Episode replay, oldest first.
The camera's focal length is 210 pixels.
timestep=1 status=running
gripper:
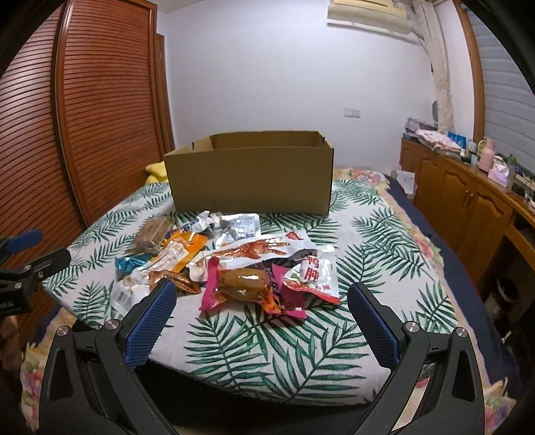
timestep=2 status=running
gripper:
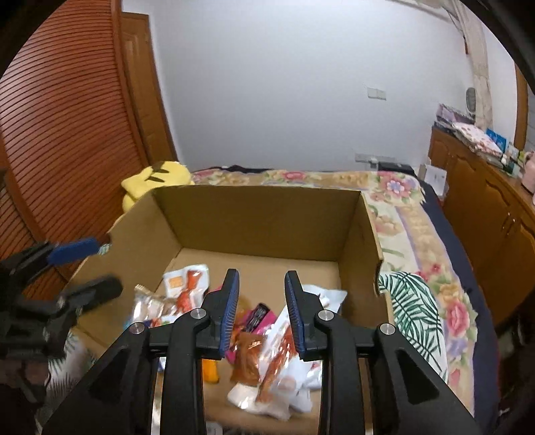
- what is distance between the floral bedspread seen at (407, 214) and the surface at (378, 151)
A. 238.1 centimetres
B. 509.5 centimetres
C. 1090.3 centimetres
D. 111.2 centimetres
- D.
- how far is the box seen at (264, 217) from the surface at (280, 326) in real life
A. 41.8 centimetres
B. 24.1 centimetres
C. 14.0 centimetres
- C.
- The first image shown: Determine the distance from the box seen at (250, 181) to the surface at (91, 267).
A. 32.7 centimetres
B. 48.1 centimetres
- A.
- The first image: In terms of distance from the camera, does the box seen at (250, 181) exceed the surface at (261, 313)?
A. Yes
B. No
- A.
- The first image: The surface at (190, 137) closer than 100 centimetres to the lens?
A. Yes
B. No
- B.
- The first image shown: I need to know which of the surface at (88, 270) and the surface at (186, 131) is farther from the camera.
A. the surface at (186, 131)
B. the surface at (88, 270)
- A.
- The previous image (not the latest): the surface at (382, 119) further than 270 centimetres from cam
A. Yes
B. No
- B.
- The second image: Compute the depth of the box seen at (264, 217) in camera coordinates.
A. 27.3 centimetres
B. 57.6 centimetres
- A.
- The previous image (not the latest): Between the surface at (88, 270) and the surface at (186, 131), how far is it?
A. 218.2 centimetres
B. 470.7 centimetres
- A.
